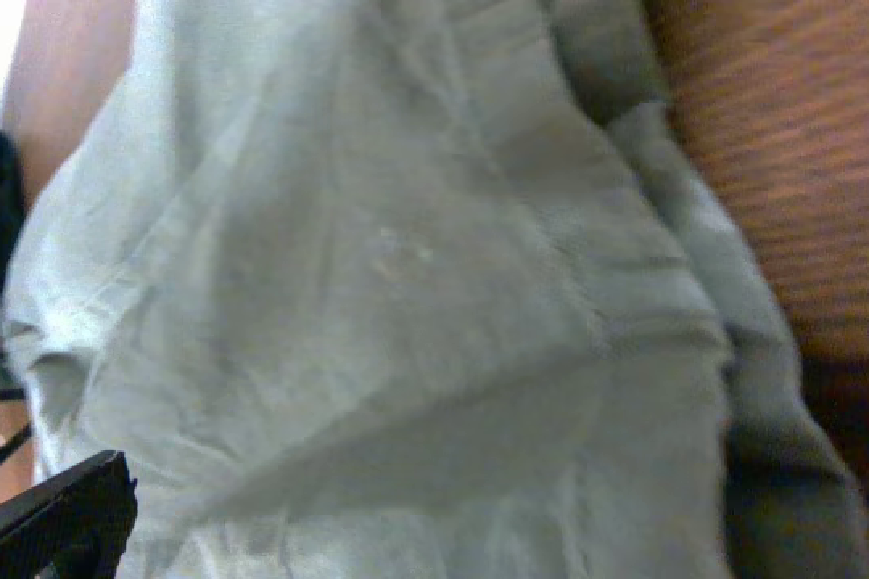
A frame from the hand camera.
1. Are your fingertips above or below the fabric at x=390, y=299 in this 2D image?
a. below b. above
a
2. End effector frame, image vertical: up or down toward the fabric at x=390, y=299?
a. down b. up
b
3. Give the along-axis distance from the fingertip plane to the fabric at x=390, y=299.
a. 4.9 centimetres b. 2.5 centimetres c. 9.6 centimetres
a
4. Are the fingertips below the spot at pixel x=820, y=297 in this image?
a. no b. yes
b
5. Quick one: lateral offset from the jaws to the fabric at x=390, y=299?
Right by 0.3 centimetres.
